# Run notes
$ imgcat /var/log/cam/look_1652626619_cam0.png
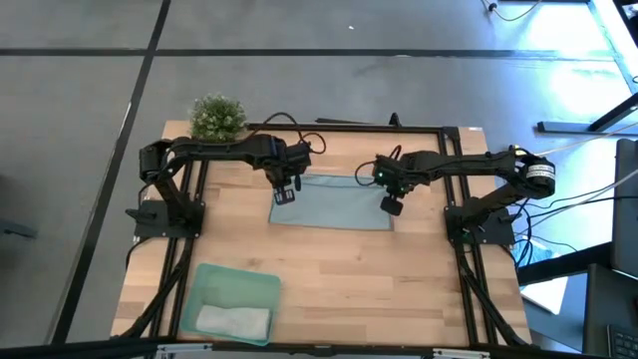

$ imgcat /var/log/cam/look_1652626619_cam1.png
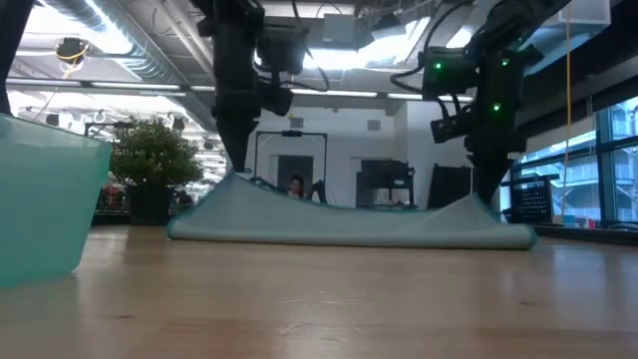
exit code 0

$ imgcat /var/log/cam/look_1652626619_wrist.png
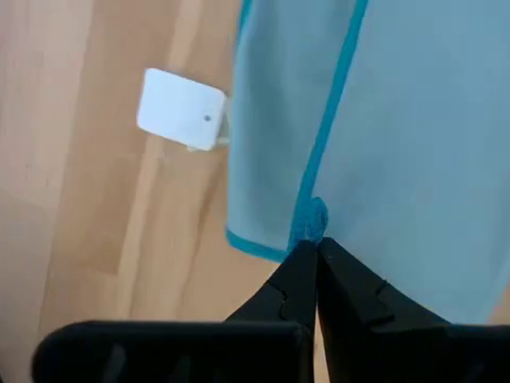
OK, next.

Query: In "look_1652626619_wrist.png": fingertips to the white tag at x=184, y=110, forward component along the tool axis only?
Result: 4.1 in.
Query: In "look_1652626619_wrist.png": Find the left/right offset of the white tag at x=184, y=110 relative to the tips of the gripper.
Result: Left by 2.7 in.
